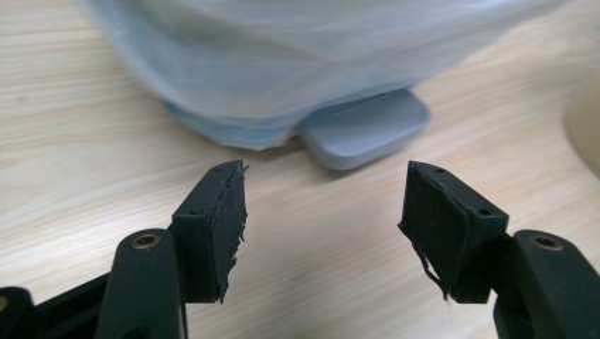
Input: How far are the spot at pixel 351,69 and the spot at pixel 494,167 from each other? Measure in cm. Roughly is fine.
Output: About 13cm, straight-line.
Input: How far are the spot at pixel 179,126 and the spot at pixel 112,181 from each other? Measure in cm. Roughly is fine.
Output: About 5cm, straight-line.
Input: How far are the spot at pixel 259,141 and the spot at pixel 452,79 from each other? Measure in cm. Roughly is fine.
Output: About 18cm, straight-line.
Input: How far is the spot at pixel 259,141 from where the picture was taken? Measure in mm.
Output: The depth is 140mm.
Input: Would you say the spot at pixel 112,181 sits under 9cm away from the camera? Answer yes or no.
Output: no
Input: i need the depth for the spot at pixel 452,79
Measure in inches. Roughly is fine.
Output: The depth is 9in.
